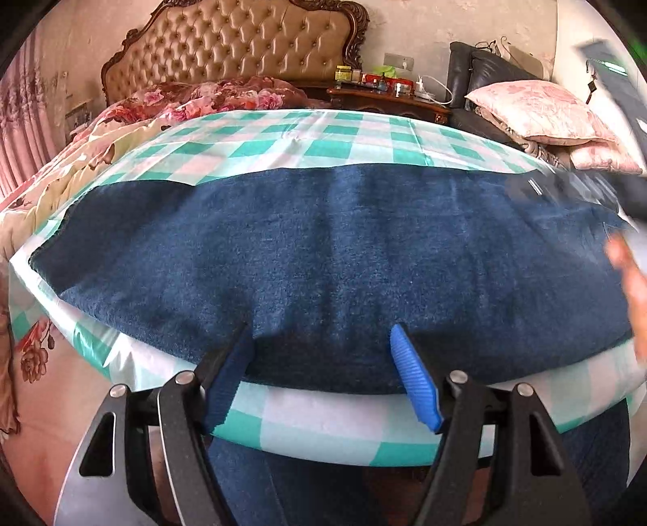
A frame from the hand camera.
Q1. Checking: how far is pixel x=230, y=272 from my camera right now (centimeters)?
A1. 15.2 centimeters.

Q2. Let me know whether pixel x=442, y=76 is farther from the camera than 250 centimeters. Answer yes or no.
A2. No.

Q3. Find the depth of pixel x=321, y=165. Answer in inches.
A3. 10.8 inches.

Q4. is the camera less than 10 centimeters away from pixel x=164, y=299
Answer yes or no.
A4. No.

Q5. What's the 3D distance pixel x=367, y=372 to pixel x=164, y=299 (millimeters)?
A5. 128 millimeters.

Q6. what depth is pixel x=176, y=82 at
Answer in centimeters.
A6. 113.3 centimeters.

